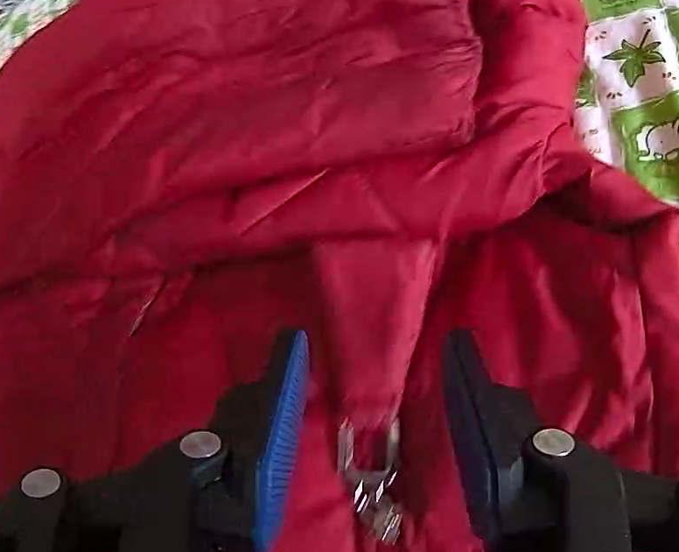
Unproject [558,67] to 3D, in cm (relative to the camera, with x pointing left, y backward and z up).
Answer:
(-7.9, -17.0, 7.3)

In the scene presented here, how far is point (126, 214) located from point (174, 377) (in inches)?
2.78

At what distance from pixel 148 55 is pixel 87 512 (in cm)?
19.8

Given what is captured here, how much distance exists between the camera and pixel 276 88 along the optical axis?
0.609 feet

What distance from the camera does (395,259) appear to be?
0.164 meters

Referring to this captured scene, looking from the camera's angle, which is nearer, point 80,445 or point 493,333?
point 493,333

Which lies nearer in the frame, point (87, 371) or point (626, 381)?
point (626, 381)

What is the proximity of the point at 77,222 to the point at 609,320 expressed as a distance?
21.8 cm

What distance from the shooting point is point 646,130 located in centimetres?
17.5

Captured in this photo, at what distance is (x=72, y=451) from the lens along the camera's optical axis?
216mm

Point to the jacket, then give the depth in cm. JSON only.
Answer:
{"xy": [250, 93], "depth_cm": 19.0}

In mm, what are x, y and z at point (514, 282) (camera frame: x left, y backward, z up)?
(-50, -150, -3)

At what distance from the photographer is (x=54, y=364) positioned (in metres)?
0.247

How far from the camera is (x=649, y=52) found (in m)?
0.183

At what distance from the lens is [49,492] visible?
0.222 feet

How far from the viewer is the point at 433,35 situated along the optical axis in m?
0.169

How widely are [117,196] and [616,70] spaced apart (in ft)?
0.712

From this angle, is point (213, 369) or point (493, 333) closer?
point (493, 333)
